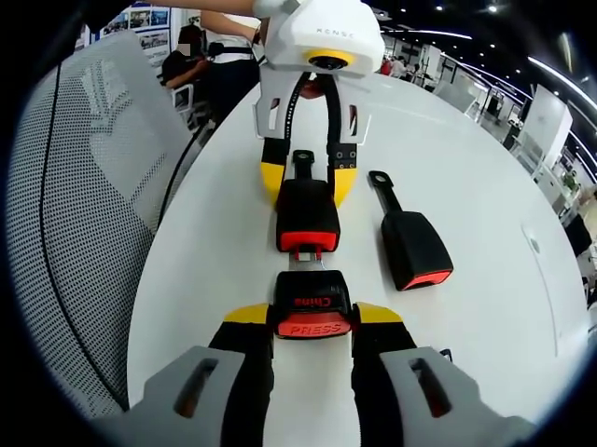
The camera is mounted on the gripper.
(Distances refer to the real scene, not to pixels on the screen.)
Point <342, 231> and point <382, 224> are 4.1 centimeters apart.
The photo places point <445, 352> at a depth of 10.7 centimeters.
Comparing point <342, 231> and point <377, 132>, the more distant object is point <377, 132>.
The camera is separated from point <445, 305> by 14.3 centimeters.
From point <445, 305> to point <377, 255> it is 9.0 centimeters.
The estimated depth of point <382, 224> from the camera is 18.4 centimeters.
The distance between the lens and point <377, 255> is 17.7 centimeters.
